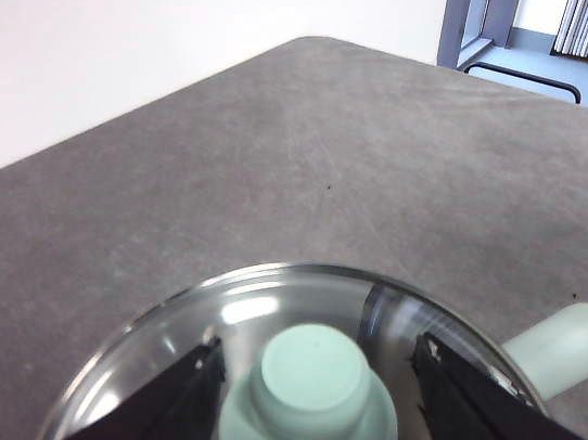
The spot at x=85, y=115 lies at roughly 60.1 cm from the camera.
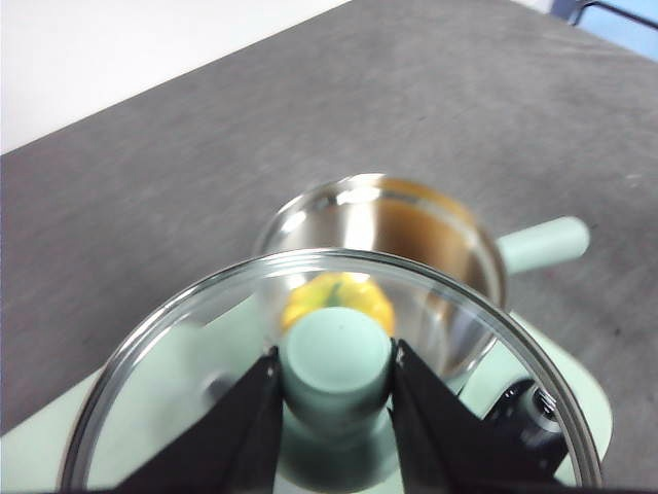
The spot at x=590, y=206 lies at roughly 52.6 cm from the camera.
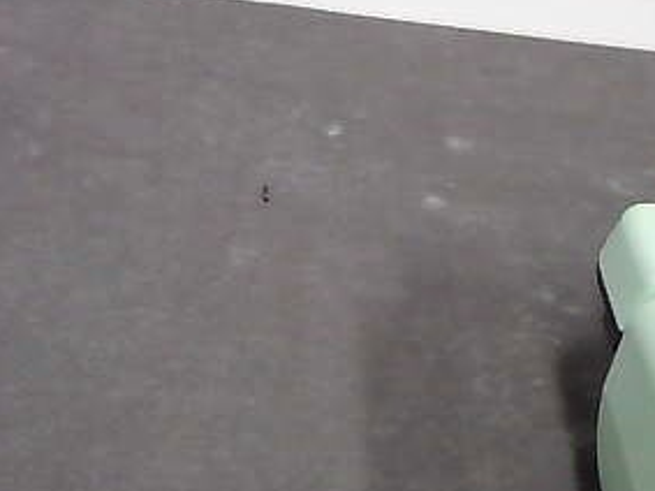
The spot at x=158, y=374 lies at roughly 34.3 cm from the camera.
